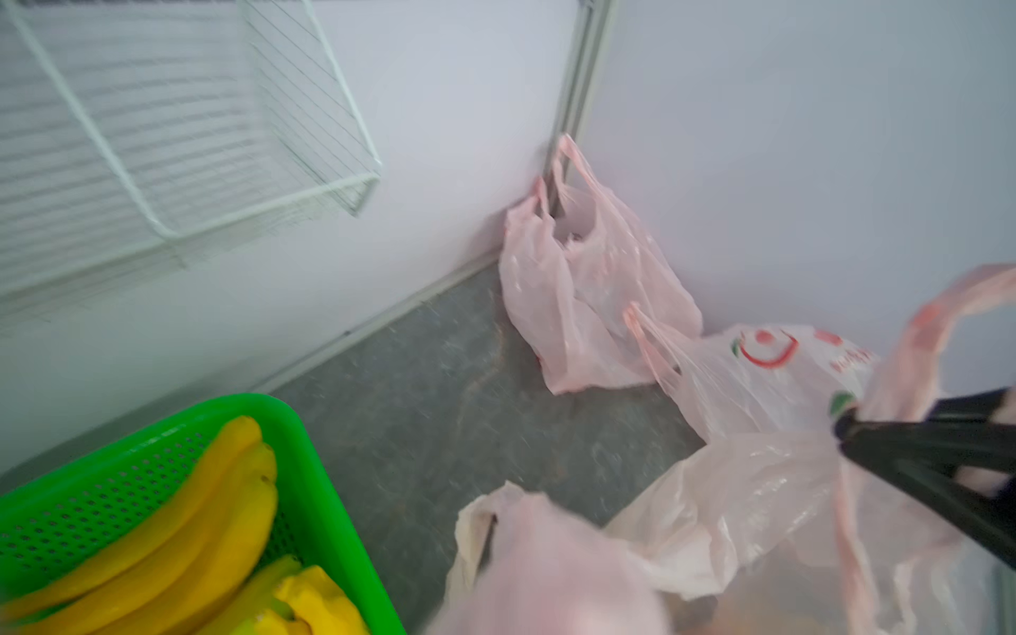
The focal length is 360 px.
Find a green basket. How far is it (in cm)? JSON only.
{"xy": [107, 508], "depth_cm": 29.4}
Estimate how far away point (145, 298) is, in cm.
32.1
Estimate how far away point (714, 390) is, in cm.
41.8
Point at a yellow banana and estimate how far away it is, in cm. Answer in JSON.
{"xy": [227, 559], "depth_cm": 25.9}
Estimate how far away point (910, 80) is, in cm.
36.2
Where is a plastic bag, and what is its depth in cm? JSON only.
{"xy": [605, 281], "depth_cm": 58.5}
